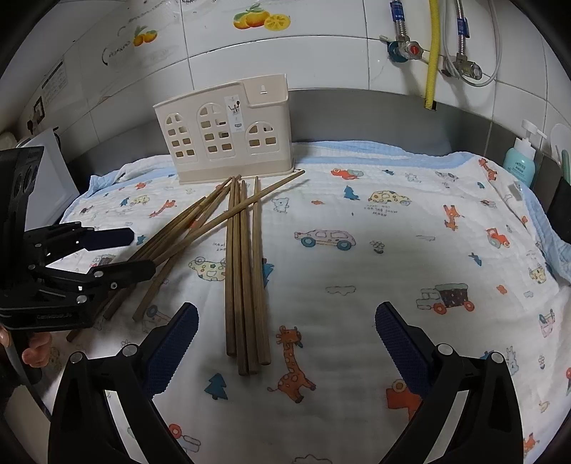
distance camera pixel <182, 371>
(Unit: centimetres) 12.3
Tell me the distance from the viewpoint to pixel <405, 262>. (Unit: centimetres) 17.2
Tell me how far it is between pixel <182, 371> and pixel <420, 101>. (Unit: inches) 19.9
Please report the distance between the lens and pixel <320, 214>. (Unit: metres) 0.230
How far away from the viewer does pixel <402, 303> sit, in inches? 5.7
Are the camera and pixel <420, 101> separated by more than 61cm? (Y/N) N
